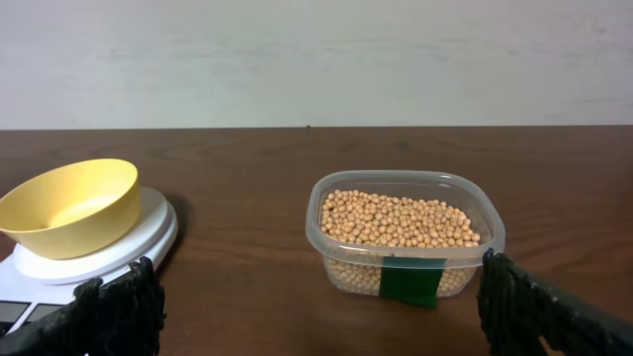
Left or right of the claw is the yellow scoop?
The yellow scoop is positioned to the gripper's left.
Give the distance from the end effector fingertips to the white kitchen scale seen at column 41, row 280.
Distance from the claw tips to the white kitchen scale is estimated at 317 mm.
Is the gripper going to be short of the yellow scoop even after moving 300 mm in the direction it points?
No.
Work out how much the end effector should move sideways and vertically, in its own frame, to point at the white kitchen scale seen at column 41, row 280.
The alignment correction needed for the white kitchen scale seen at column 41, row 280 in the end effector's frame is 246 mm to the left and 133 mm down.
